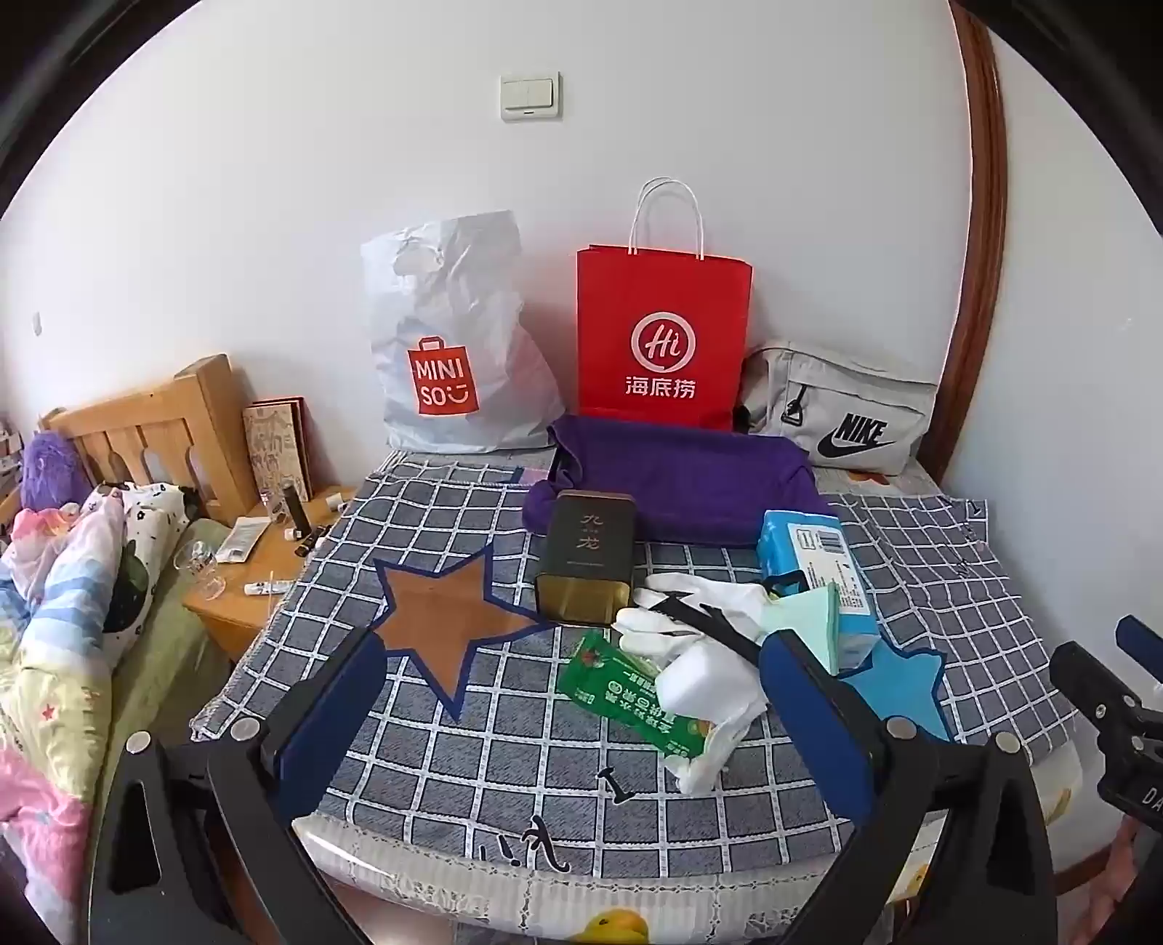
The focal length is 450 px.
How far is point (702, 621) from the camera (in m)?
0.32
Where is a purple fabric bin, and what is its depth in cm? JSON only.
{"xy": [675, 479], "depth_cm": 56.4}
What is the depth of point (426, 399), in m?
0.54
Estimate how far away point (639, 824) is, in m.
0.24
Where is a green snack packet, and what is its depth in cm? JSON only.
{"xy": [632, 698], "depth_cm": 29.8}
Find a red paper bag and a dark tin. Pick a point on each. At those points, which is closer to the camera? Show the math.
Red paper bag: at (661, 335), depth: about 54.8 cm
Dark tin: at (589, 560), depth: about 36.8 cm
Comparison: 36.8 < 54.8
Closer to the camera: dark tin
